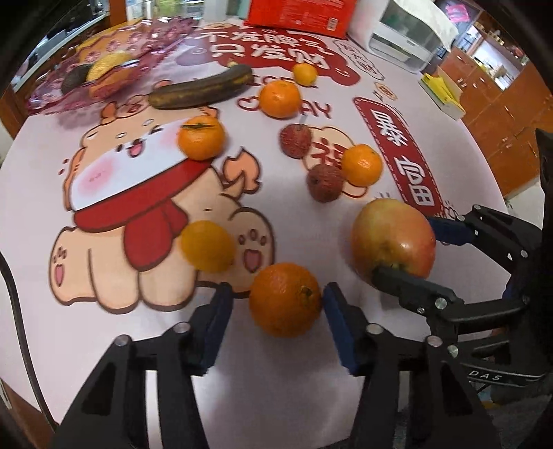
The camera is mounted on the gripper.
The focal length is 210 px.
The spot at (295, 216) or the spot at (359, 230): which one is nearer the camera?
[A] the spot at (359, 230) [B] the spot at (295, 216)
A

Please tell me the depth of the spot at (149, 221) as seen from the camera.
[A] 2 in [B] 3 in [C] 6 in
C

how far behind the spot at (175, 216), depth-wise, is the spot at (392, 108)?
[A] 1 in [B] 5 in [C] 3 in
B

